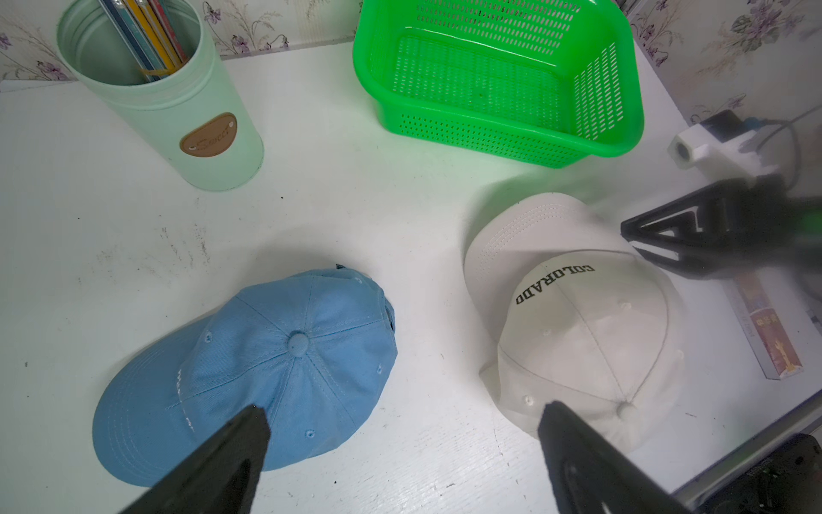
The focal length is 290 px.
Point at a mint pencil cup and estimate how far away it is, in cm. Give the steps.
Position in the image: (186, 113)
Edge pixels: (129, 125), (211, 38)
Size in the image = sqrt((211 - 129)^2 + (125 - 38)^2) = 120 px
True size: about 10.1 cm
Distance = focal length * true size / size in the image = 290 * 10.1 / 120 = 24.4 cm
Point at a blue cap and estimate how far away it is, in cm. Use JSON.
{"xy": [295, 350], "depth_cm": 22.0}
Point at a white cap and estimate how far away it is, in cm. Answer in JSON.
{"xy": [580, 309], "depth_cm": 24.2}
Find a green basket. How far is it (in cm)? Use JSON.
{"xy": [512, 79], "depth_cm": 48.2}
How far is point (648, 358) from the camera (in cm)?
22.5
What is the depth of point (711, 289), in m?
0.435
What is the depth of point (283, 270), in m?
0.350
